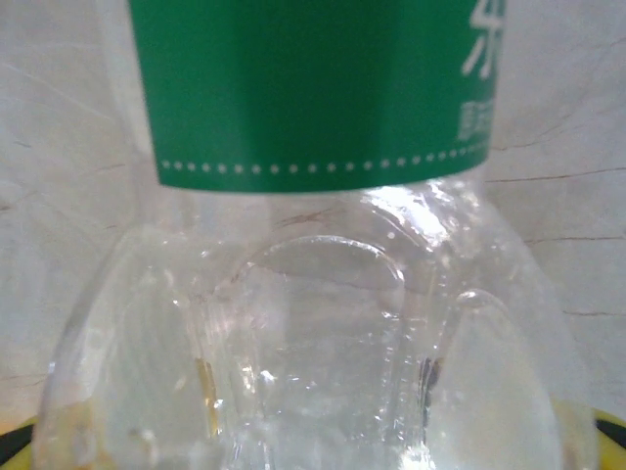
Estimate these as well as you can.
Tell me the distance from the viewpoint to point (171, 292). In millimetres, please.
Estimated at 116 millimetres.

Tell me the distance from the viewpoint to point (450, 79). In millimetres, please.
Estimated at 83 millimetres.

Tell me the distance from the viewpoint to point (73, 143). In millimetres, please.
Estimated at 106 millimetres.

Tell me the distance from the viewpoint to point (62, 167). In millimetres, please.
Estimated at 110 millimetres.

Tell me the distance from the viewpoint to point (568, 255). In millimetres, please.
Estimated at 92 millimetres.

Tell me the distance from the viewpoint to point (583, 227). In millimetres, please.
Estimated at 89 millimetres.

